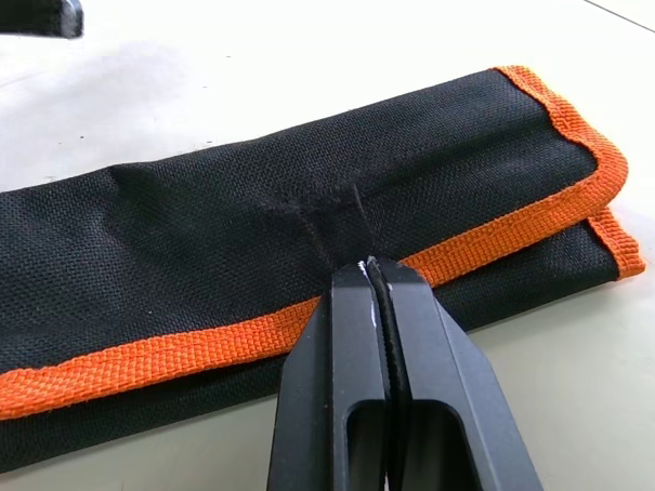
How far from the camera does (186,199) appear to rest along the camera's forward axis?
109 millimetres

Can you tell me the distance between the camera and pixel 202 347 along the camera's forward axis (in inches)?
3.61

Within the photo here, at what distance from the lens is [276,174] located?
112 millimetres

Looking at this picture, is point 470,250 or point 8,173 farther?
point 8,173

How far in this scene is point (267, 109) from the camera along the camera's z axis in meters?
0.147

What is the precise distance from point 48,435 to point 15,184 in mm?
85

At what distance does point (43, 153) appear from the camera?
0.472 ft

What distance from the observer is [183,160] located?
0.384ft

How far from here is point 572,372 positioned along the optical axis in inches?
3.60

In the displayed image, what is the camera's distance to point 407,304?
0.071m

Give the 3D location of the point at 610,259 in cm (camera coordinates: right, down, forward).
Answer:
(6.8, 0.3, 10.1)

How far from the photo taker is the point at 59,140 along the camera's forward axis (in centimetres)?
14.8

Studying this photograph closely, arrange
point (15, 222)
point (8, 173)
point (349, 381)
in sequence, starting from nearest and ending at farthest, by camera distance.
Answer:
point (349, 381)
point (15, 222)
point (8, 173)

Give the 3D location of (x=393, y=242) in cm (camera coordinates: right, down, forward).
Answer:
(1.6, -0.1, 10.6)

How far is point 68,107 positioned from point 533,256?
0.169 metres

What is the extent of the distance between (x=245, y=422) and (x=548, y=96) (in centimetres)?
12.1

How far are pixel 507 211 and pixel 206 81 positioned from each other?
0.397ft

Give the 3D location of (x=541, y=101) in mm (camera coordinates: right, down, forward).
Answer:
(62, -42, 121)

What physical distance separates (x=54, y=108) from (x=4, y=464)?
0.129m

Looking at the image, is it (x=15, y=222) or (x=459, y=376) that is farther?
(x=15, y=222)

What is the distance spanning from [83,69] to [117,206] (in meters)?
0.099

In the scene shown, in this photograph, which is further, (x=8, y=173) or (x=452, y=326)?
(x=8, y=173)

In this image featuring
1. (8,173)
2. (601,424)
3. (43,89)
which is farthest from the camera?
(43,89)
